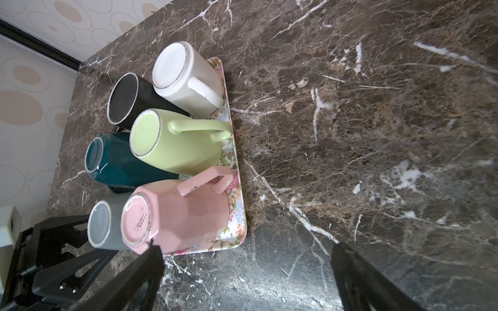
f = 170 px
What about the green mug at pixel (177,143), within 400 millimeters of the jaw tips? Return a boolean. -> true
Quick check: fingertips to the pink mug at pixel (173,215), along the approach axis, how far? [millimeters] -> 69 millimeters
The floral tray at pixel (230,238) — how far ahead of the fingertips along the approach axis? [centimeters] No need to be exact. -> 11 centimeters
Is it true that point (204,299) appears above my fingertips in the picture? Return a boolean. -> false
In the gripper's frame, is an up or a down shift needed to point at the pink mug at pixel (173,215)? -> down
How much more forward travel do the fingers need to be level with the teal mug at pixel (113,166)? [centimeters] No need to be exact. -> 13 centimeters
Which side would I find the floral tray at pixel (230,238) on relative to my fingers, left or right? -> left
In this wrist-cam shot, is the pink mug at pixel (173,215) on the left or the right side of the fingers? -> left
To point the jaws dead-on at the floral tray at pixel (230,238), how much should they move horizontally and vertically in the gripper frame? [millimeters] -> 25 millimeters left; 118 millimeters down
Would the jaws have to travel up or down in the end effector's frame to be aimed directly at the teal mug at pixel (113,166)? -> down
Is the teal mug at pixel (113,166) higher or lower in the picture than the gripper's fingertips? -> higher
